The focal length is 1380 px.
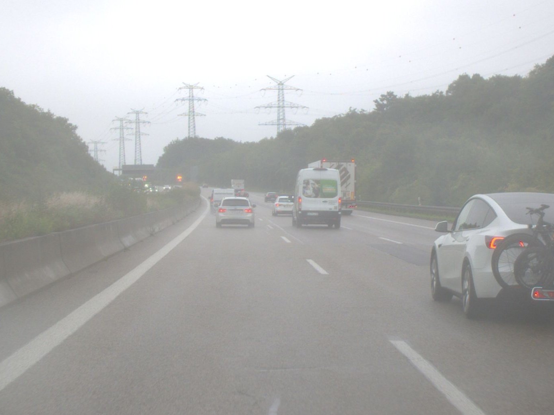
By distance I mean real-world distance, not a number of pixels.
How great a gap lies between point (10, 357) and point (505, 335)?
212 inches

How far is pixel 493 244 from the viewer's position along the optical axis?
14875mm

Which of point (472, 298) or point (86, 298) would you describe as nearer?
point (472, 298)

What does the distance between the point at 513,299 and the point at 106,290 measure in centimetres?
863

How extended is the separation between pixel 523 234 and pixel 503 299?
1.21 m

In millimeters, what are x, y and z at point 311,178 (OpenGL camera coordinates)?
(1555, 1290, -61331)

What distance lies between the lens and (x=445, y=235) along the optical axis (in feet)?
49.6

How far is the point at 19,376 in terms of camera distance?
1158 cm

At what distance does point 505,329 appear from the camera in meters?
15.0

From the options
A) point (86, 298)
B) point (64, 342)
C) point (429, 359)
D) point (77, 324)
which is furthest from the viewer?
point (86, 298)

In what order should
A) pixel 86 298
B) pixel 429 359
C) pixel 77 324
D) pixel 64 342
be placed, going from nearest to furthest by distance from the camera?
pixel 429 359
pixel 64 342
pixel 77 324
pixel 86 298

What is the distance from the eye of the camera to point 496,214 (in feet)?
48.8

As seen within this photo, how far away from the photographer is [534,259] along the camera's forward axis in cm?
1473

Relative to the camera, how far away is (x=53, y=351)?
13535 millimetres

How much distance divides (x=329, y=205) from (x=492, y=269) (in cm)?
4505

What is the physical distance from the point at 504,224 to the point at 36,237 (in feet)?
29.6

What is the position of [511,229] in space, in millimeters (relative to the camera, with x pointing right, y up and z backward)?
(2556, -236, -15042)

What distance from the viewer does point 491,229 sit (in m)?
15.1

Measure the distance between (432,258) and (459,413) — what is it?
535 centimetres

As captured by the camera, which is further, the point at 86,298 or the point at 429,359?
the point at 86,298

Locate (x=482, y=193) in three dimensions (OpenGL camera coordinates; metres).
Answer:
(2.26, 0.15, -15.17)

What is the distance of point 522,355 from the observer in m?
15.2
